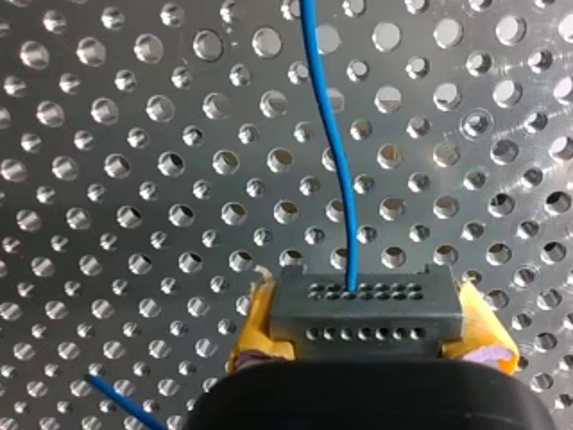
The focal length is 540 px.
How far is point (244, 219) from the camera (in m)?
0.21
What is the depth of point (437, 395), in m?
0.08
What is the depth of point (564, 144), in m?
0.19
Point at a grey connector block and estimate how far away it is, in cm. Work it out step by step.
Location: (393, 319)
Endpoints: (271, 312), (461, 312)
Size in pixels = 461 - 271 = 190 px
Real size ≈ 4.3 cm
Depth = focal length × real size / size in pixels = 540 × 4.3 / 190 = 12.2 cm
